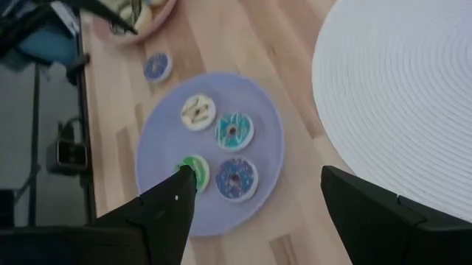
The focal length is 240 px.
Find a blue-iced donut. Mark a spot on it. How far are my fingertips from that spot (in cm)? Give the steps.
Where the fingertips would meet: at (260, 173), depth ≈ 10.9 cm
Blue-iced donut: at (237, 179), depth ≈ 26.3 cm
Forward = object depth − fingertip depth = 26.3 − 10.9 = 15.4 cm
Right of the fingertips ≈ -1.1 cm
Down from the fingertips ≈ 3.2 cm
Total distance = √(forward² + right² + down²) = √(15.4² + (-1.1)² + 3.2²) = 15.8 cm
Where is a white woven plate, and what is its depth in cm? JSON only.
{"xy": [392, 59], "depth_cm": 25.7}
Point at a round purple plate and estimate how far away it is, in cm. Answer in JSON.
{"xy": [169, 143], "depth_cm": 32.4}
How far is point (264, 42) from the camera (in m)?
0.328
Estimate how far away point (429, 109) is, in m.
0.230
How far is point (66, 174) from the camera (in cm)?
35.0
